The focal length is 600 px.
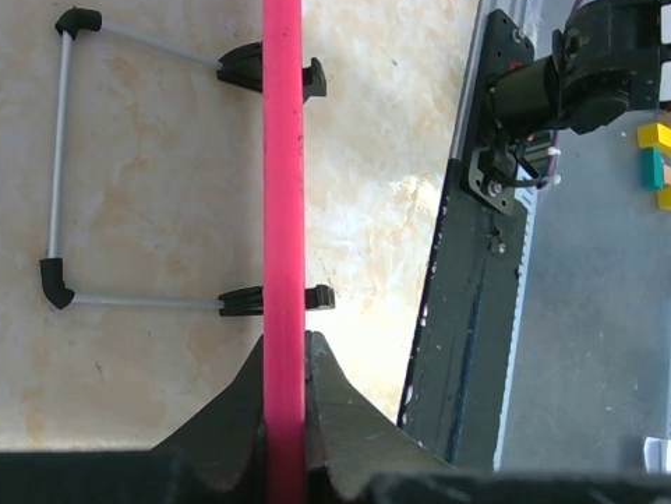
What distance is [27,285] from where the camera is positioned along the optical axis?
28.2 centimetres

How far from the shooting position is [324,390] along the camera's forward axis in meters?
0.107

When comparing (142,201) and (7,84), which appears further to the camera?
(142,201)

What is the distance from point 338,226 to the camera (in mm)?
432

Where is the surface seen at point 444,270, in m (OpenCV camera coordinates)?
(0.088, 0.015, 0.505)

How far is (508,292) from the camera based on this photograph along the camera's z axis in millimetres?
563

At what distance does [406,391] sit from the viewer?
460 millimetres

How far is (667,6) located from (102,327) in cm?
44.6

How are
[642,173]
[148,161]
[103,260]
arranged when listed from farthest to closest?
[642,173] → [148,161] → [103,260]

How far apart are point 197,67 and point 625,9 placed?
32.2 cm

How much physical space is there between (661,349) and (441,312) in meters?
0.439

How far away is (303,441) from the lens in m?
0.091

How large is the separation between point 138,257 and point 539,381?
16.26 inches

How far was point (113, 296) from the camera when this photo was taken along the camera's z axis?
310mm

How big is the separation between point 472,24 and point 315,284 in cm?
32.7

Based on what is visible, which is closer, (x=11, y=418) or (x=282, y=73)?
(x=282, y=73)

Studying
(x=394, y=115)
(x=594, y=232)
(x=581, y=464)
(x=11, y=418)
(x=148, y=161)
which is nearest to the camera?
(x=11, y=418)

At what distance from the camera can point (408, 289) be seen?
0.476m

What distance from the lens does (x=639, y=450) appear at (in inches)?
27.99

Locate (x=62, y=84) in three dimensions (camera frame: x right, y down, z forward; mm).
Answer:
(-143, -87, 305)

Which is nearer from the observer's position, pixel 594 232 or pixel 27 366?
pixel 27 366

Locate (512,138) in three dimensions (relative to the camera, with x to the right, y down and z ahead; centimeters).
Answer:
(16.1, -10.3, 56.9)

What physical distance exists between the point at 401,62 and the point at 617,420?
461 mm
